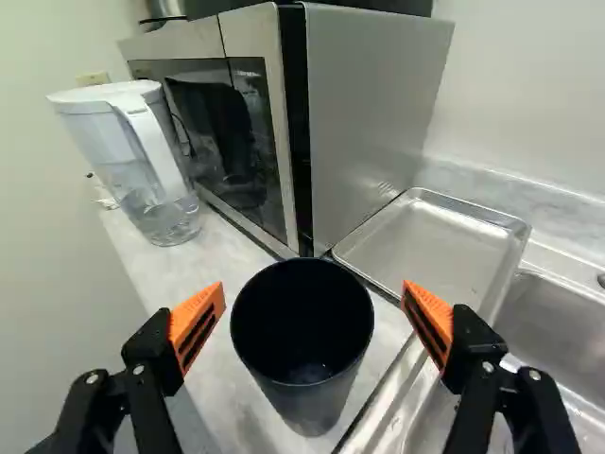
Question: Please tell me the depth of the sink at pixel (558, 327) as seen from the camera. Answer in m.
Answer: 0.37 m, roughly.

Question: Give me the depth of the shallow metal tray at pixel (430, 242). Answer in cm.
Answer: The camera is 43 cm from the shallow metal tray at pixel (430, 242).

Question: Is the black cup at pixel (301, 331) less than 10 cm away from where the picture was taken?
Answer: no

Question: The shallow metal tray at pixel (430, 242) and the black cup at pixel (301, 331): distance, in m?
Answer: Around 0.33 m.

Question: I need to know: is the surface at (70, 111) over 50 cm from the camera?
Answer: no

